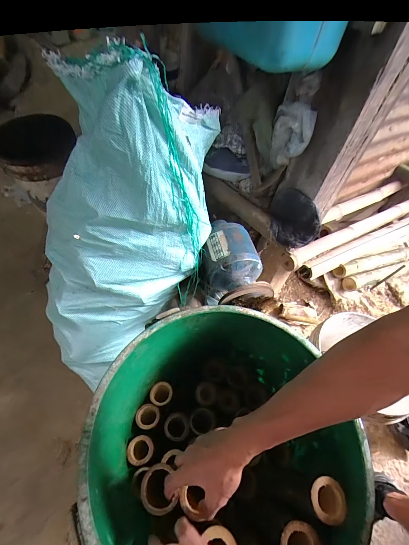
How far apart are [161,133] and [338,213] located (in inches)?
33.88

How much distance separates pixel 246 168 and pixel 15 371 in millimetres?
1035

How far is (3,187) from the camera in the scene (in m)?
1.42

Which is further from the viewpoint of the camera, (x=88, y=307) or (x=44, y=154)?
(x=44, y=154)

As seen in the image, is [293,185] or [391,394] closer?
[391,394]

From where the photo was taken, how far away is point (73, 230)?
59.1cm

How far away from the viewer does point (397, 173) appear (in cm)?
122.6

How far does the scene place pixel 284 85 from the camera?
60.3 cm

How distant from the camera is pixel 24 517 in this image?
72.8 centimetres

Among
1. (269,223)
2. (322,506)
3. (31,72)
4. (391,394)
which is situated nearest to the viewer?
(391,394)

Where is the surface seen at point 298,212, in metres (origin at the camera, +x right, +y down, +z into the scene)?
(0.260, -0.167, 0.735)

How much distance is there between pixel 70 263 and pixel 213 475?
0.53 m

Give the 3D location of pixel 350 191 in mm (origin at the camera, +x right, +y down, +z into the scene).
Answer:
(615, -340, 1116)

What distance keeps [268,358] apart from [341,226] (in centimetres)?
89.1

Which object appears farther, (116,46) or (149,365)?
(149,365)

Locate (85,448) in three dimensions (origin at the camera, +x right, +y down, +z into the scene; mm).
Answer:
(-179, 266, 399)

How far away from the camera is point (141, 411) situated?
27.20 inches

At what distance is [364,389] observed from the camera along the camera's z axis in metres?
0.29

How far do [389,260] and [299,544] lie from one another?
1271 mm

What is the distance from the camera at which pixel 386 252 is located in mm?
1348

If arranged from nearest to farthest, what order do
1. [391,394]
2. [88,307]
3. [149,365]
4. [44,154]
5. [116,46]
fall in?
[391,394] < [116,46] < [149,365] < [88,307] < [44,154]

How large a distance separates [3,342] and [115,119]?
3.185ft

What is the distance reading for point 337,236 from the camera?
3.120ft
